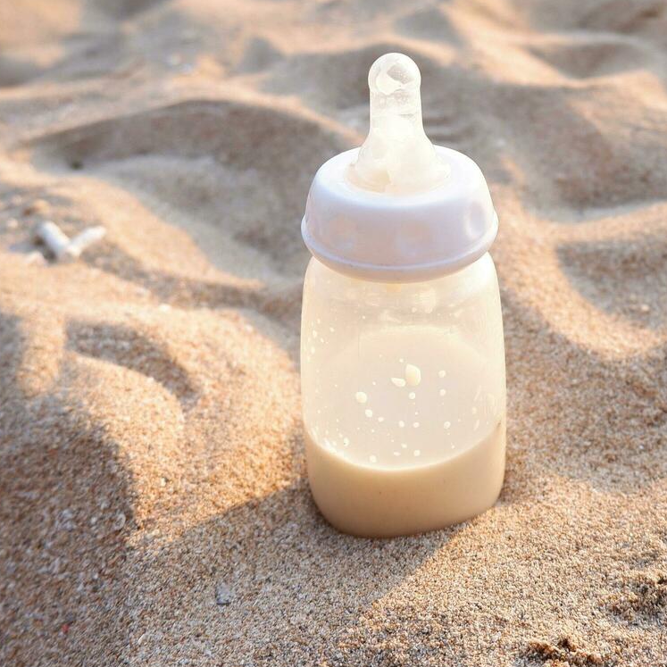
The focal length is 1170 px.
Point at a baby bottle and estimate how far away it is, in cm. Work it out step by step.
Pixel: (400, 329)
Edges: (395, 53), (404, 534)
Span in pixels = √((404 - 395)² + (534 - 53)²) = 481 px
True span ≈ 14.3 cm
Depth = focal length × true span / span in pixels = 1170 × 14.3 / 481 = 34.8 cm
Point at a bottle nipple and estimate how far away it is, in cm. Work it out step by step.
Pixel: (396, 134)
Edges: (392, 53), (400, 195)
Span in pixels = √((400 - 392)² + (195 - 53)²) = 142 px
True span ≈ 3.8 cm
Depth = focal length × true span / span in pixels = 1170 × 3.8 / 142 = 31.3 cm
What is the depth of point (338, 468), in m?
0.346
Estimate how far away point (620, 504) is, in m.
0.366
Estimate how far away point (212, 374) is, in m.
0.423
